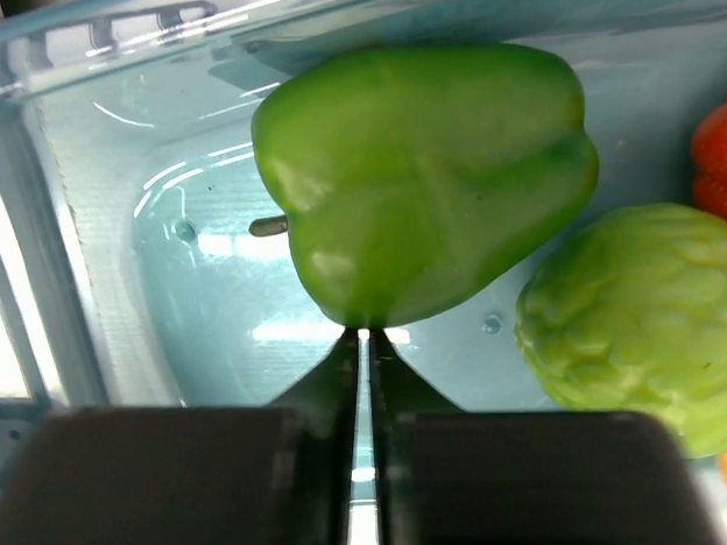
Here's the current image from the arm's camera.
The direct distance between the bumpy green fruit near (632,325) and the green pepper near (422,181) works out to 7.3 centimetres.
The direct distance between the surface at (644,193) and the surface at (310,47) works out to 13.6 centimetres.
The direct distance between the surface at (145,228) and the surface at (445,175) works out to 14.6 centimetres.
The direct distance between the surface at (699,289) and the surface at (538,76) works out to 7.5 centimetres.
